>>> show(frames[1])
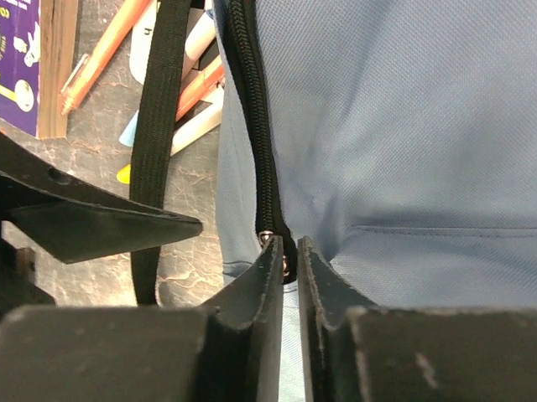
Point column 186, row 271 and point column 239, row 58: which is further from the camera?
point column 186, row 271
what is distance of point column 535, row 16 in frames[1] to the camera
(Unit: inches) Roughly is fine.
around 5 in
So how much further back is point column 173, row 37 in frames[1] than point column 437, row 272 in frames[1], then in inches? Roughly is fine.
around 2 in
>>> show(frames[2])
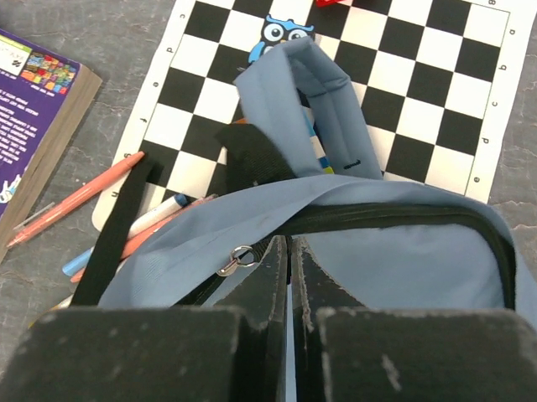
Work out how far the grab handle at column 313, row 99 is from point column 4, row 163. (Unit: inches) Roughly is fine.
around 11 in
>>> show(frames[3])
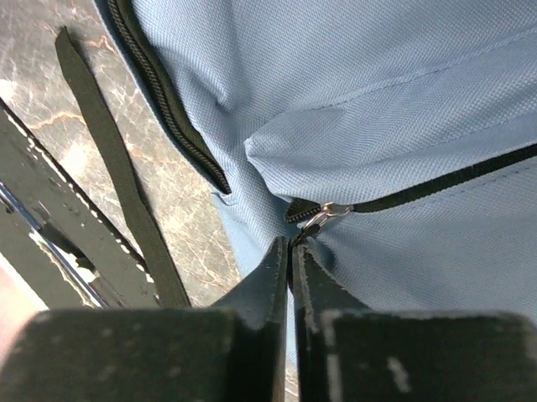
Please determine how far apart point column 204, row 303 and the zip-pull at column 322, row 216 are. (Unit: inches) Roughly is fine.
around 7 in
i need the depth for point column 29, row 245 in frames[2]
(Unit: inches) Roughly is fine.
around 14 in
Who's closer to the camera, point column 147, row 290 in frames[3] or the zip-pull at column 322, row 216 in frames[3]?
the zip-pull at column 322, row 216 in frames[3]
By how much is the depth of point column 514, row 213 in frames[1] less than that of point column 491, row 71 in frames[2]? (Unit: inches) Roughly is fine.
6 in
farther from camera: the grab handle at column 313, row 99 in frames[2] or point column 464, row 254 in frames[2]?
the grab handle at column 313, row 99 in frames[2]
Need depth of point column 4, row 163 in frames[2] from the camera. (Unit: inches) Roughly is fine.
around 13 in
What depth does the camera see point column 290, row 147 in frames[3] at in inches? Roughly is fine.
around 6 in
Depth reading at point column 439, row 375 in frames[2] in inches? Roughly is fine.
around 1 in
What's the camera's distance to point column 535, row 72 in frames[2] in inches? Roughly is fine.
around 13 in
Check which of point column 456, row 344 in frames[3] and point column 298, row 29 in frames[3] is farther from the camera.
point column 298, row 29 in frames[3]
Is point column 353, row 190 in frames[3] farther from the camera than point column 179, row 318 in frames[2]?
yes
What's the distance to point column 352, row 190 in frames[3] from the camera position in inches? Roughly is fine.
around 6 in
